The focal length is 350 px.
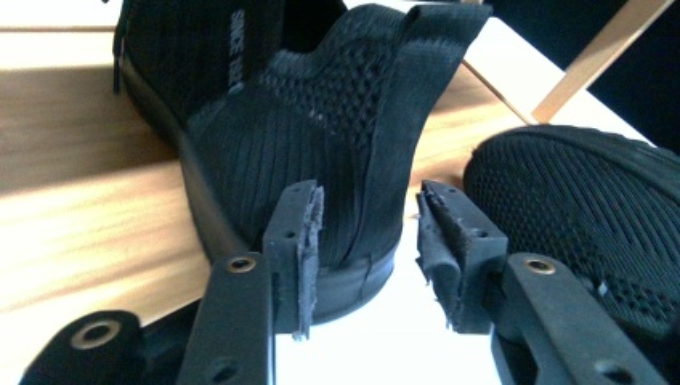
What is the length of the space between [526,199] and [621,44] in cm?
19.3

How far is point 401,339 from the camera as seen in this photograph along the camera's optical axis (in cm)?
17.4

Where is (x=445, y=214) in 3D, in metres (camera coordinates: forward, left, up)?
(0.090, -0.027, -0.006)

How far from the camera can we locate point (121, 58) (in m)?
0.201

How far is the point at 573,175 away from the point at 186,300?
18.7 cm

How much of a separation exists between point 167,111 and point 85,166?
2.17 inches

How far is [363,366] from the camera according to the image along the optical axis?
16.1cm

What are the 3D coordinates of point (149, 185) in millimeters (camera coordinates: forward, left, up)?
(181, 99, 4)

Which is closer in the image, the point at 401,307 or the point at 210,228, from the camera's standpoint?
the point at 210,228

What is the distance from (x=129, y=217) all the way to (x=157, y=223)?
0.013m

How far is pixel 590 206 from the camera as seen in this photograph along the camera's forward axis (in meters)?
0.156

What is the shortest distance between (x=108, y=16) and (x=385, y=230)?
0.261 metres

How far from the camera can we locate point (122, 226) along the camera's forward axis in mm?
163

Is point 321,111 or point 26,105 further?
point 26,105

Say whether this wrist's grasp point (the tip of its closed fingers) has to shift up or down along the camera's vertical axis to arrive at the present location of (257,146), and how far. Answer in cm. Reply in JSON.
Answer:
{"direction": "up", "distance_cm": 2.5}

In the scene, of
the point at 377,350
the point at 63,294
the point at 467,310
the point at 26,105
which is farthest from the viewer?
the point at 26,105

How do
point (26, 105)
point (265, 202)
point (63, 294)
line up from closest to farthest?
point (265, 202) → point (63, 294) → point (26, 105)

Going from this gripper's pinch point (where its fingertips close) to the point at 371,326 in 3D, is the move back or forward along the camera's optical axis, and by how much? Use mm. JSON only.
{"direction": "forward", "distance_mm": 60}

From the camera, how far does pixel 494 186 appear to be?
0.633ft

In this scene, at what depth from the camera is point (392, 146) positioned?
11.8 centimetres

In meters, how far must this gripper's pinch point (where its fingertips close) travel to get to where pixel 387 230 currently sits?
0.024

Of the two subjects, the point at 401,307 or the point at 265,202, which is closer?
the point at 265,202

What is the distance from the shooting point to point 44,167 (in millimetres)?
170

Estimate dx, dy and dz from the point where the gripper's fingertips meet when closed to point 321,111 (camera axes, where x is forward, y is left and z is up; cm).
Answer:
(1.0, 1.6, 3.6)

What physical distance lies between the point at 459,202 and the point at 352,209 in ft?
0.127

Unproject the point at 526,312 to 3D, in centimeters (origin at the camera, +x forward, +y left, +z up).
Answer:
(6.0, -3.3, -2.1)

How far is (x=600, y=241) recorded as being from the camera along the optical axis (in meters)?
0.149
